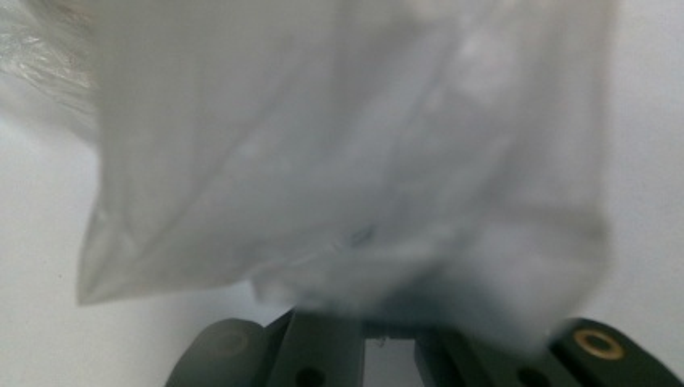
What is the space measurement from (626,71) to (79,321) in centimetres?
19.7

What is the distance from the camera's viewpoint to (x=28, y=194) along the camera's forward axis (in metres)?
0.146

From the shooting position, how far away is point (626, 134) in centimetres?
9.7

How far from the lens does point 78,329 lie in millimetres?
126

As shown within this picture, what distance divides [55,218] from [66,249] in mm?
18

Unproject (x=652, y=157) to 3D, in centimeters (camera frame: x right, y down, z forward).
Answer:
(9.9, -1.1, 11.1)

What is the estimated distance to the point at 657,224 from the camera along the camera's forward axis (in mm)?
101

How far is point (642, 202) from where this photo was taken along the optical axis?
0.105 meters

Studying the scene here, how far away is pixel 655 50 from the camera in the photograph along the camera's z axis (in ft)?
0.422

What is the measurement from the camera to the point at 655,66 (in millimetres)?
126

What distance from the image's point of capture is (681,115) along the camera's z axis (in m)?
0.115

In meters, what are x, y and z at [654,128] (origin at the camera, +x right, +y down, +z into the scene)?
(0.104, -0.022, 0.115)

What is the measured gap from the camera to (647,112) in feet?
0.377

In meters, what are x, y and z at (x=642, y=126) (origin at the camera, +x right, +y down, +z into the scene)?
(0.099, -0.022, 0.114)
